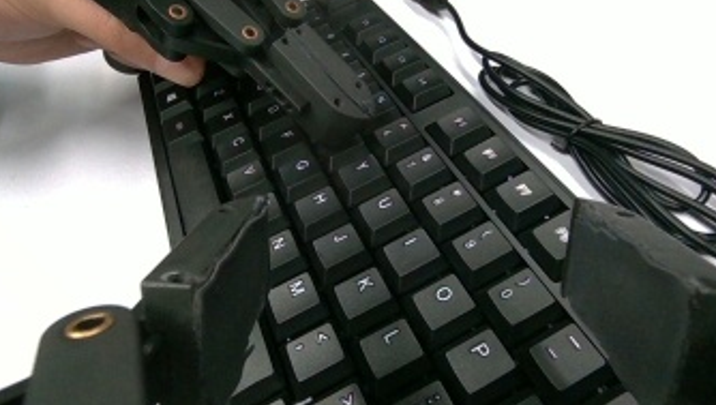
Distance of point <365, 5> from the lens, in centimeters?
The camera is 23.9 centimeters from point <365, 5>.
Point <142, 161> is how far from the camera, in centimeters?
Estimated at 22.6 centimeters.
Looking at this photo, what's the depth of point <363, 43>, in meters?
Somewhere near 0.215 meters.
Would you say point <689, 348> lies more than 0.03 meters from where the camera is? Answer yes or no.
yes
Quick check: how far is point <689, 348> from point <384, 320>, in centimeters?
~8.3 centimeters
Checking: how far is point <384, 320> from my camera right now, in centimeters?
Around 13.6 centimeters.
